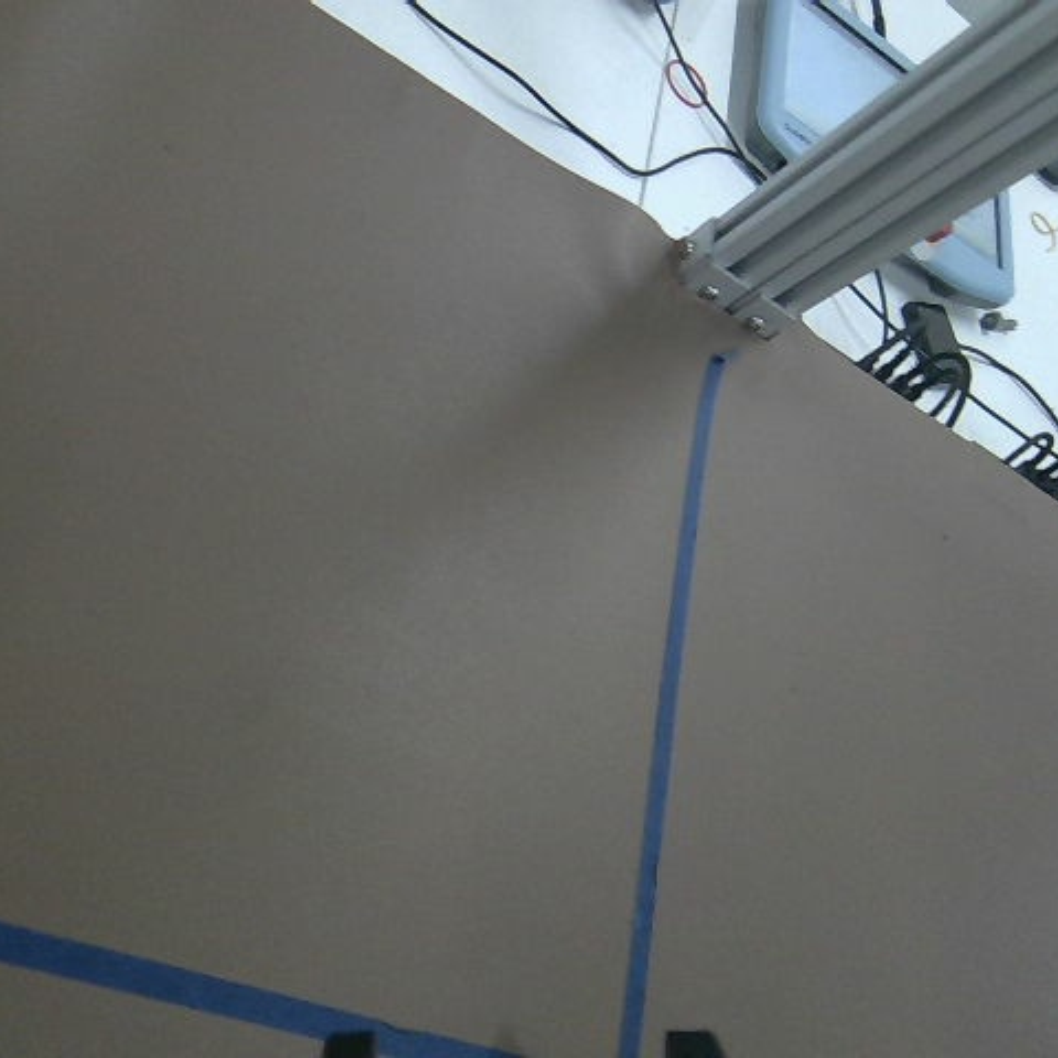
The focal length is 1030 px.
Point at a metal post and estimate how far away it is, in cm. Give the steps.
Position in the image: (891, 155)
Endpoints: (895, 87), (969, 208)
Size in pixels = √((969 − 895)² + (208 − 87)²) = 142 px
Actual size ≈ 6.1 cm
Depth = focal length × actual size ÷ size in pixels = 1030 × 6.1 ÷ 142 = 44.2 cm
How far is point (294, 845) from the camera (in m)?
0.337
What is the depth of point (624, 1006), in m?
0.379
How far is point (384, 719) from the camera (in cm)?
36.8
